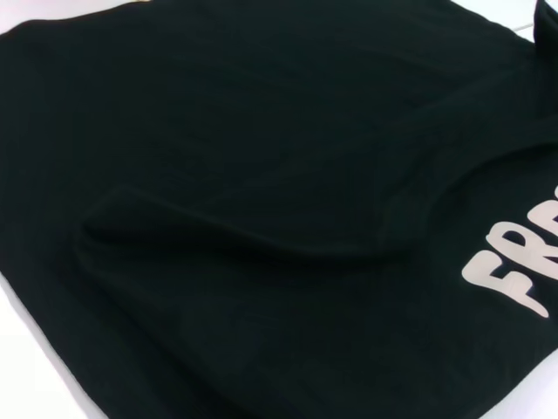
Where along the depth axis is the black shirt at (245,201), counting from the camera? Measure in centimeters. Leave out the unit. 31.1
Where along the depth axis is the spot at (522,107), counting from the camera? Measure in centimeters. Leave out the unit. 42.1
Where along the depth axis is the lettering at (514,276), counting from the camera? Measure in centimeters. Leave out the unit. 29.3
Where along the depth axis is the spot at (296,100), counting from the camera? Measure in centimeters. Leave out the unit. 40.2
